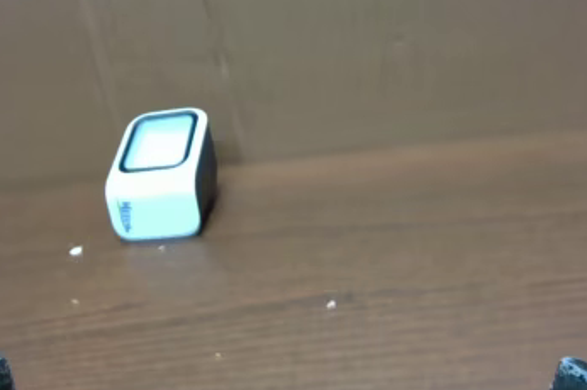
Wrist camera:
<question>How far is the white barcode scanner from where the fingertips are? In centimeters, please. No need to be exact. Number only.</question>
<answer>43</answer>
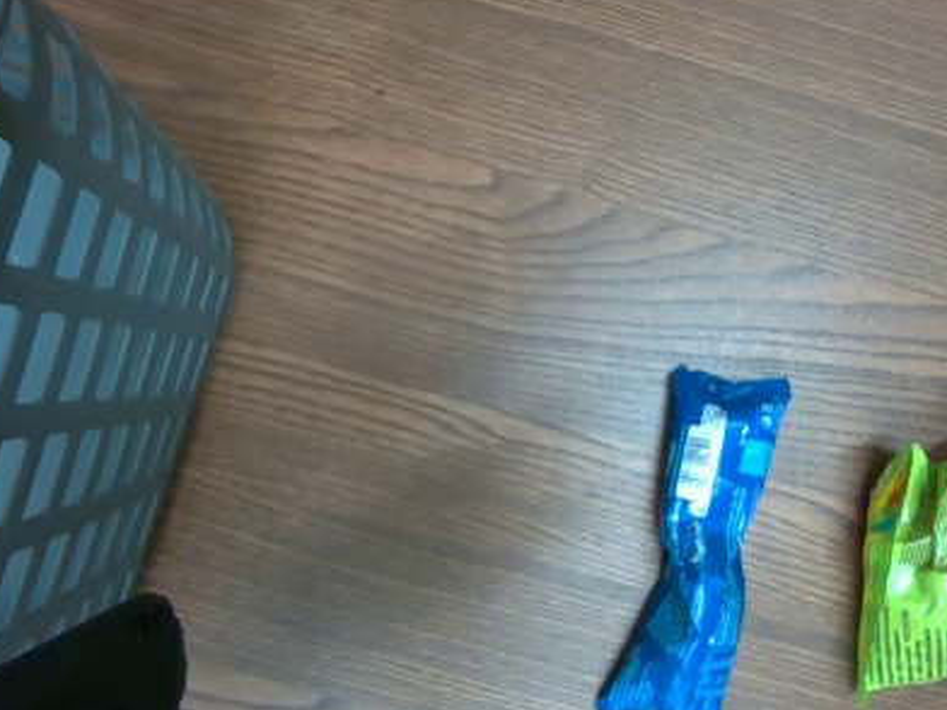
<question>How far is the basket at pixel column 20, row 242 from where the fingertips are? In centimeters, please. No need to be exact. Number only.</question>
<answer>19</answer>
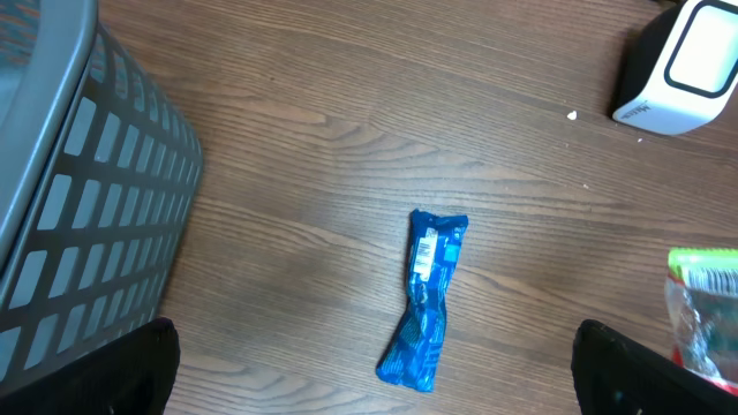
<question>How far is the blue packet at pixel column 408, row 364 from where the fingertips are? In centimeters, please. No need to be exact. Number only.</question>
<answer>32</answer>
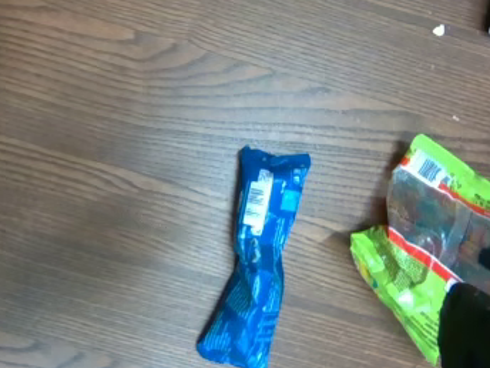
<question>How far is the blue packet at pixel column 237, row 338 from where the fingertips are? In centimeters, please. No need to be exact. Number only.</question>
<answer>32</answer>
